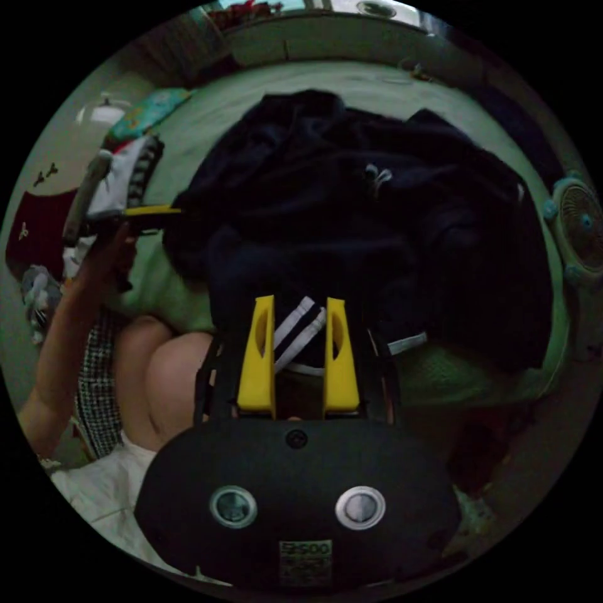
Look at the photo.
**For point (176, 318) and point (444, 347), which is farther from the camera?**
point (176, 318)

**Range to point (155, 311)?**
0.269 m

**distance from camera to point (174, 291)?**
0.257 m

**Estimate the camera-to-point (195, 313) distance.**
0.251 m

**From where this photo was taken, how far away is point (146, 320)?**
0.264 m

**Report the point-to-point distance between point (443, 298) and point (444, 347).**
0.068 m

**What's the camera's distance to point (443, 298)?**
0.164 m

